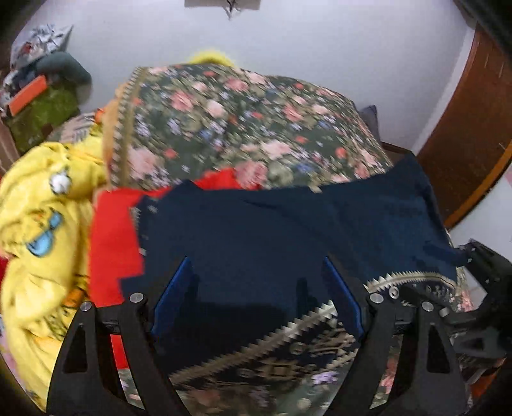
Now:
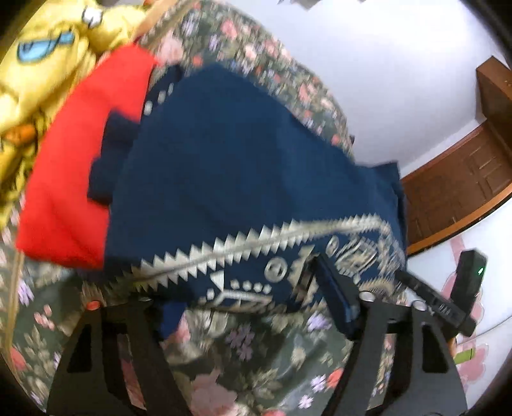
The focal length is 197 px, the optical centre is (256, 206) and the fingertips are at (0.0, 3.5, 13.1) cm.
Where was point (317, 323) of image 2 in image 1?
[323, 379]
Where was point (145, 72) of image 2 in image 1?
[126, 216]
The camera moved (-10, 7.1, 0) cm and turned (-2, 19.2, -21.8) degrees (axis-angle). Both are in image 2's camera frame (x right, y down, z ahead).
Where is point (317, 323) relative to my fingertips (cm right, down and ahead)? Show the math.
In image 1: (323, 379)
Lens distortion: too large to triangulate
Depth: about 14.1 cm
Right of the camera: about 5.2 cm
Down from the camera: about 10.1 cm
Offset = (right, down, depth) - fingertips = (5.2, 10.1, 14.1) - (0.0, 3.5, 13.1) = (5.2, 6.6, 1.0) cm
Between the fingers? no
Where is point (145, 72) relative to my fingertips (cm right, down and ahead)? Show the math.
In image 1: (126, 216)
Lens distortion: large, but it mostly cancels out here
Corrected for the turn = (126, 216) rotated by (2, -19.2, 21.8) degrees = (9, 129)
Disparity in x = 9 - 145 = -136 px
Pixels from centre = 9 - 256 = -247 px
Depth = (focal length * move right - pixels from centre * move ahead) / disparity = (197 * (-10) - (-247) * 0) / (-136) = (-1970 - 0) / (-136) = -1970 / (-136) = 14.5 cm
Right of the camera: about -11.6 cm
Down from the camera: about -13.9 cm
Offset = (right, down, depth) - fingertips = (-11.6, -13.9, 14.5) - (0.0, 3.5, 13.1) = (-11.6, -17.4, 1.4) cm
Between the fingers? no
